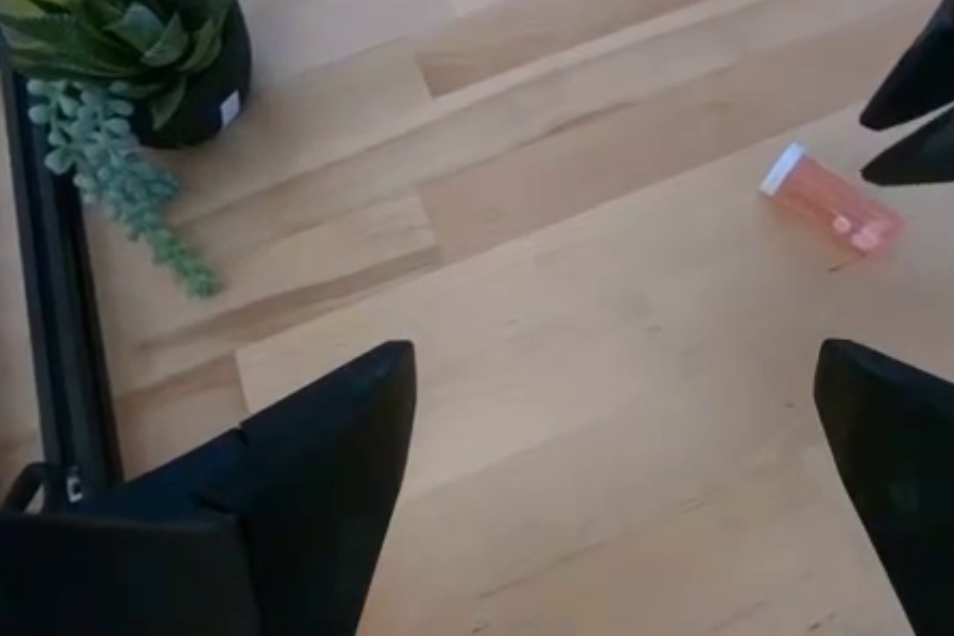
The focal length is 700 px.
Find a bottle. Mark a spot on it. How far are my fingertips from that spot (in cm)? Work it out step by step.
Where the fingertips would meet: pixel (611, 377), depth ≈ 11.0 cm
Bottle: pixel (830, 207), depth ≈ 33.5 cm
Ahead = object depth - fingertip depth = 33.5 - 11.0 = 22.5 cm
Right of the fingertips ≈ 12.7 cm
Down from the fingertips ≈ -4.2 cm
Straight-line distance = √(ahead² + right² + down²) = √(22.5² + 12.7² + (-4.2)²) = 26.2 cm
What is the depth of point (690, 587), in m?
0.28
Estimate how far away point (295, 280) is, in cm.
33.8
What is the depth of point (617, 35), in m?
0.39
